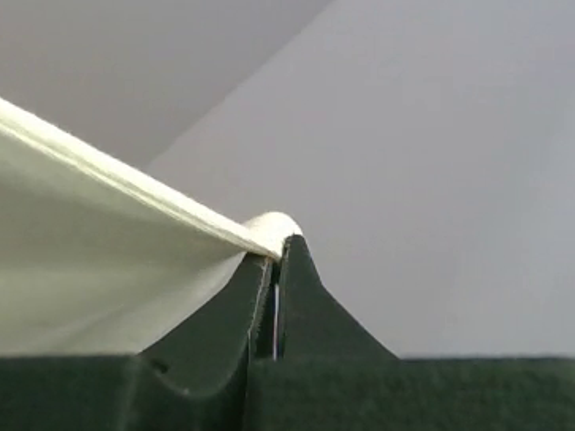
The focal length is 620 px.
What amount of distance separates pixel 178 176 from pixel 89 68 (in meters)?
0.173

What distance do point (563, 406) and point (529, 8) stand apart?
0.551 m

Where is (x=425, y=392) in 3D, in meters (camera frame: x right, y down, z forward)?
(0.007, 0.009, 0.034)

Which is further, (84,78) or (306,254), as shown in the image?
(84,78)

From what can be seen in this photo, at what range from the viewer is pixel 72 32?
28.52 inches

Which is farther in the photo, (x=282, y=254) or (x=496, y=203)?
(x=496, y=203)

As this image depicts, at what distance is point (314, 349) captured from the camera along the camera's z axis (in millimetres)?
83

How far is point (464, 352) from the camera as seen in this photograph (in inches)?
17.22

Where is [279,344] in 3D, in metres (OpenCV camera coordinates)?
(-0.001, 0.018, 0.087)

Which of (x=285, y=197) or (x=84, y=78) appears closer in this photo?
(x=285, y=197)

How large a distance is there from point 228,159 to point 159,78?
14.7 centimetres

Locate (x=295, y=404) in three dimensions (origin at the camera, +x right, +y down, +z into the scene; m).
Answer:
(0.000, 0.010, 0.034)

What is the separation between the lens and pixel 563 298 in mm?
403

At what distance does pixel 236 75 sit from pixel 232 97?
0.096 feet

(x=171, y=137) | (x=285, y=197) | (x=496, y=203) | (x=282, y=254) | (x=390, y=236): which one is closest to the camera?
(x=282, y=254)

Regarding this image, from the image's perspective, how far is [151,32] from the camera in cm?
73.5

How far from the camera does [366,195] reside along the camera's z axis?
0.563 meters

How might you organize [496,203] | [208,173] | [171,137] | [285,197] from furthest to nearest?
[171,137] > [208,173] > [285,197] > [496,203]

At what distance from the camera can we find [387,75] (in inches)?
23.95

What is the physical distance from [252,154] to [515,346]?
1.280 ft

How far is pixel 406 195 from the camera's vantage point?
531mm

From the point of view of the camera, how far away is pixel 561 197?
1.409ft

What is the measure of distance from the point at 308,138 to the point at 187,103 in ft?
0.766
